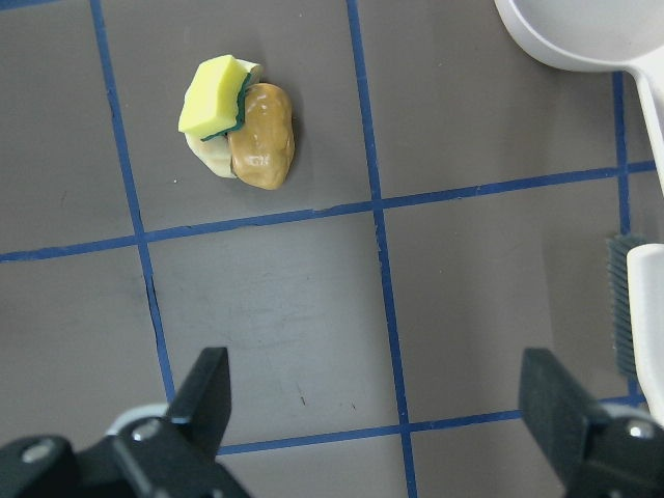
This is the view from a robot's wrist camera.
**Question:** I'm checking: the spot at pixel (468,71) further than 25 centimetres from the camera? Write 1 for yes and 0 for no.
**Answer:** 1

**Question:** Distance, the spot at pixel (175,57) to the spot at pixel (468,71)? [centimeters] No need to be exact.
**Answer:** 27 centimetres

**Question:** In terms of distance to the camera, which is greater: the spot at pixel (522,44) or the spot at pixel (648,468)?
**Answer:** The spot at pixel (522,44)

**Question:** So how far away from us is the spot at pixel (279,102) in this picture? [centimeters] No need to be exact.
**Answer:** 41 centimetres

**Question:** Estimate the camera's range to the spot at pixel (513,413). [centimeters] No need to be exact.
**Answer:** 48 centimetres

**Question:** Quick one: depth of the spot at pixel (249,271)? [centimeters] No need to be exact.
**Answer:** 47 centimetres

**Question:** Give me the range from the camera to the spot at pixel (175,57). [centimeters] No need to be exact.
**Answer:** 45 centimetres

